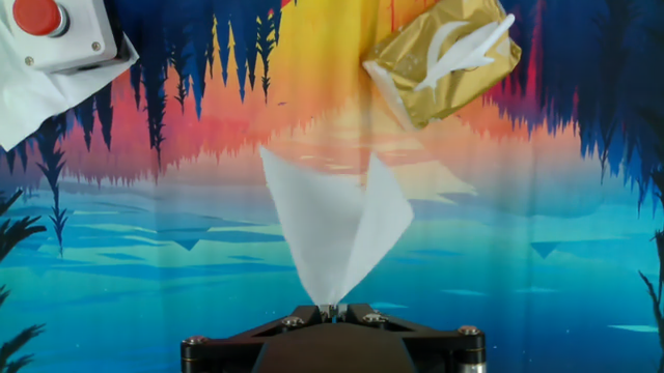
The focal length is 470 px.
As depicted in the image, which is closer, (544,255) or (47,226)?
(47,226)

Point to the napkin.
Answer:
(334, 225)

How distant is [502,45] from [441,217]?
190mm

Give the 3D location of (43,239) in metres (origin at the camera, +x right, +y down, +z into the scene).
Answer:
(-0.306, 0.049, 0.491)

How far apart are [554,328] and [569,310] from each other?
0.092 feet

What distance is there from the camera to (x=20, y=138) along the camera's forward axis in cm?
47.2

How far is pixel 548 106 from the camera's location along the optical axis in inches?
20.31

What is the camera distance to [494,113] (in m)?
0.51

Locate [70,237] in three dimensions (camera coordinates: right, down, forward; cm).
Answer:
(-27.9, 4.7, 49.3)

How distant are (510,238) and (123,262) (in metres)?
0.43

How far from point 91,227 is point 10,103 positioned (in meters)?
0.14

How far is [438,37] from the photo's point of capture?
44.2 cm

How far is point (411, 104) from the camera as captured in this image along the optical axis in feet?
1.47

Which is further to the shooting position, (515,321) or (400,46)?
(515,321)

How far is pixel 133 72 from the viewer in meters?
0.47

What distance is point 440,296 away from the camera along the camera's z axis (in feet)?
1.78

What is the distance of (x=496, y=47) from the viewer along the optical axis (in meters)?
0.44
